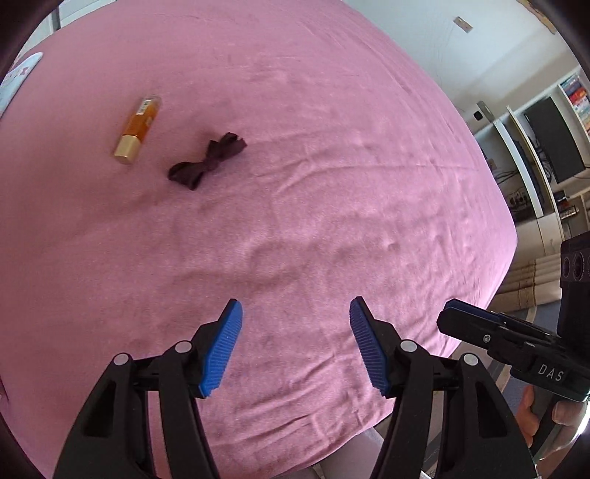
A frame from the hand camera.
Is the surface at (434, 297) or is the surface at (190, 350) the farther one from the camera?
The surface at (434, 297)
Give me the range from the camera to the crumpled dark brown wrapper.
~0.260m
What's the z-distance of the surface at (228, 88) from the camera?
~0.313m
is there a bed here
True or false?
True
